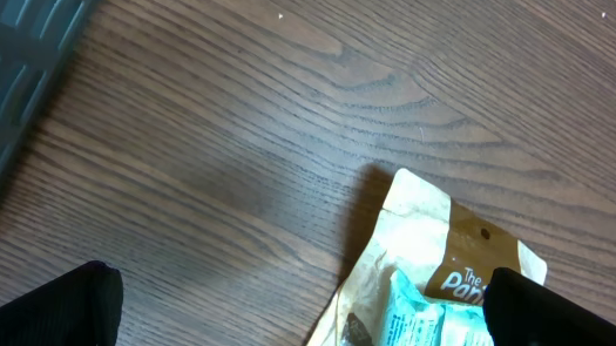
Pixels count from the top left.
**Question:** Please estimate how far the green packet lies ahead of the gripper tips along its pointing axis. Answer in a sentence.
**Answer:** Ignoring sideways offset, the green packet is ahead of the fingertips along the gripper's pointing direction by 6.5 cm.

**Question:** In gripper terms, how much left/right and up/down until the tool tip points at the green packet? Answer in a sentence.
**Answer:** Getting the TCP in line with the green packet takes 7.0 cm to the right and 9.9 cm down.

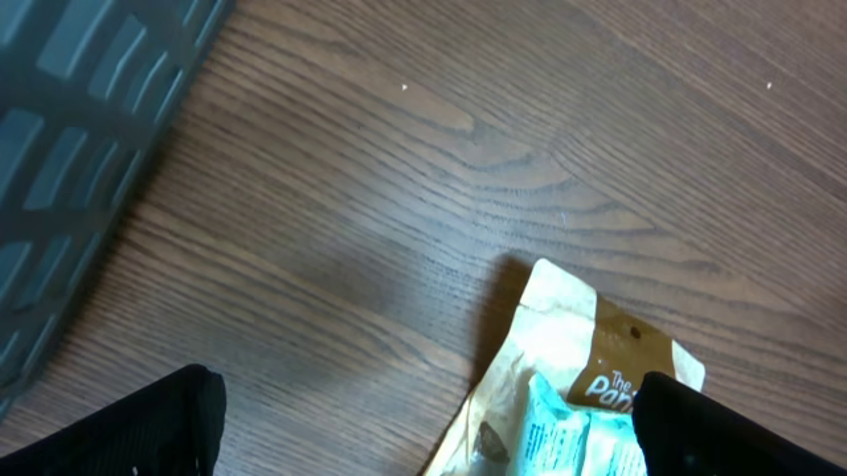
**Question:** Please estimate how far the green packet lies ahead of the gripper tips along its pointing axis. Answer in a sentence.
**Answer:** Ignoring sideways offset, the green packet is ahead of the fingertips along the gripper's pointing direction by 6.5 cm.

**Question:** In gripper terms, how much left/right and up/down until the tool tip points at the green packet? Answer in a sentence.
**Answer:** Getting the TCP in line with the green packet takes 7.1 cm to the right and 9.9 cm down.

